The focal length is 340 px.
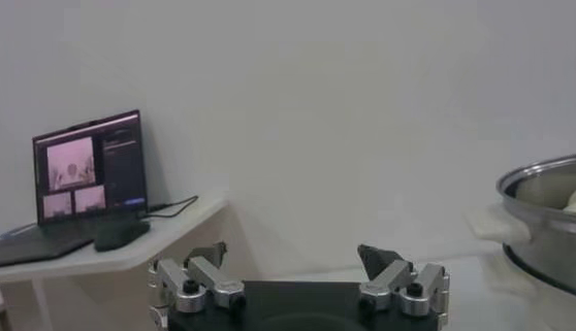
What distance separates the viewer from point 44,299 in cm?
97.4

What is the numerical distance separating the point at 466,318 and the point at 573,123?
1.369 feet

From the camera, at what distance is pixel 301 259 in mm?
780

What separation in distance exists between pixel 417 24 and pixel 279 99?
0.318 metres

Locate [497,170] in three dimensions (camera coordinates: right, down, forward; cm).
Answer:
(40.8, 1.0, 67.1)

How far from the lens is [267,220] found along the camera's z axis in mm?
794

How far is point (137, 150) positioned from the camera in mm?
831

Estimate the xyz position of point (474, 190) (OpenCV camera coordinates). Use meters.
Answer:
(0.371, 0.050, 0.684)

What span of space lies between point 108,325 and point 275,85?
801mm

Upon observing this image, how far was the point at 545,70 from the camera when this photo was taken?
0.638 metres

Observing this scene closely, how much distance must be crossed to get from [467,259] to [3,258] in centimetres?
88.4

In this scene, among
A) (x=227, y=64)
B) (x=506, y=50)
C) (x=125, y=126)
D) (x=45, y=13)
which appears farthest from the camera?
(x=45, y=13)

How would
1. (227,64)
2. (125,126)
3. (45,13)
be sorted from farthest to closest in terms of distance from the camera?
(45,13), (125,126), (227,64)

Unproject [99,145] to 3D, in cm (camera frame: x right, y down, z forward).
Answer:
(-48.8, -5.0, 86.5)

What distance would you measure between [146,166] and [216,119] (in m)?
0.234

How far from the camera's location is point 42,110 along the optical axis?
3.073 feet

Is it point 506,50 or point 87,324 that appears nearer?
point 506,50

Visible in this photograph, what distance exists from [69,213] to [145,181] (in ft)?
0.805

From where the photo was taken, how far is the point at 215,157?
2.676 feet

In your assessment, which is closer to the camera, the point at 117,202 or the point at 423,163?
the point at 423,163

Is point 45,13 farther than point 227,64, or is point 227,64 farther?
point 45,13

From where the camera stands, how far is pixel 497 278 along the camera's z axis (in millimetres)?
361

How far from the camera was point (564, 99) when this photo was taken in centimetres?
63.4
